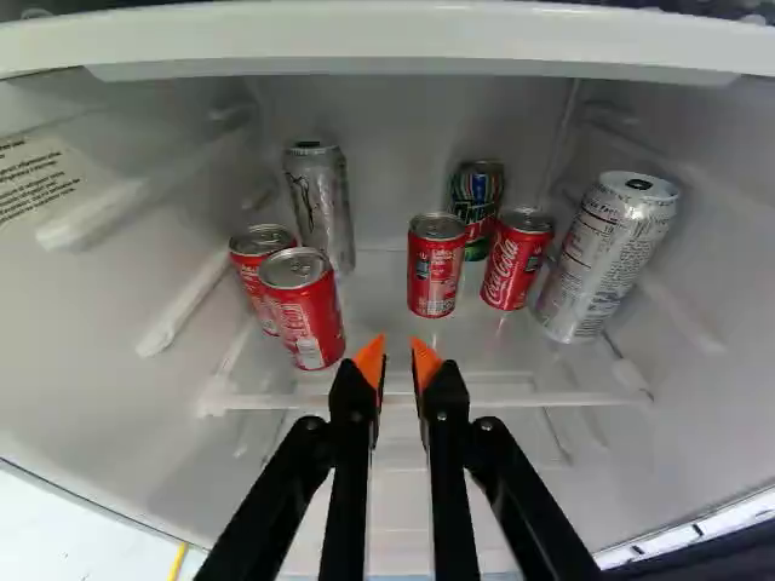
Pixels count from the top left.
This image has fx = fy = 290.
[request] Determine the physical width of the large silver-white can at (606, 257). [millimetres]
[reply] Around 65mm across.
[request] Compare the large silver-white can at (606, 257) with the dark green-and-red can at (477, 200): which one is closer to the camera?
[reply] Closer: the large silver-white can
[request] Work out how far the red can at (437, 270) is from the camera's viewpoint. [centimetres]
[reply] Around 28cm.
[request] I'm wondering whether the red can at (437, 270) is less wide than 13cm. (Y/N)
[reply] Y
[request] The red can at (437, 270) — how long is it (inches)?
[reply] Approximately 4in.
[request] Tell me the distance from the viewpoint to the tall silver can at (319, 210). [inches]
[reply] Roughly 12in from the viewpoint.
